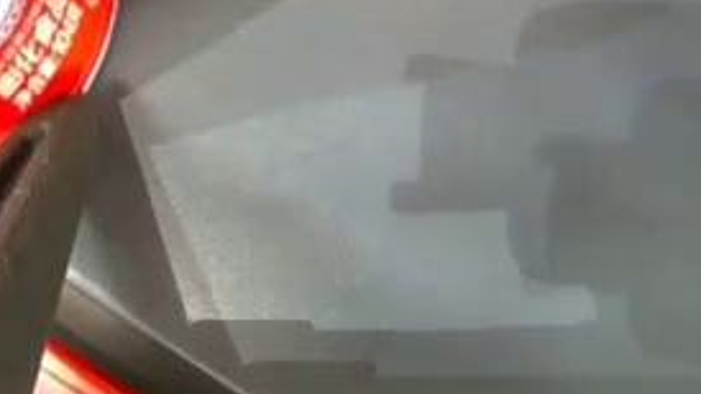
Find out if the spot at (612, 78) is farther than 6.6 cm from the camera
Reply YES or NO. YES
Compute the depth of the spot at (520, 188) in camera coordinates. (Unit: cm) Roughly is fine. I'd estimate 13 cm.
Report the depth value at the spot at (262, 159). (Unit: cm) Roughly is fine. Around 13 cm.
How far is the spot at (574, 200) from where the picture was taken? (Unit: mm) It's 133 mm away.
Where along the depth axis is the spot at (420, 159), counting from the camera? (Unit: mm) It's roughly 132 mm from the lens.
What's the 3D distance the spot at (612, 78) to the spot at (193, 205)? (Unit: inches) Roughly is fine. Roughly 3 in.
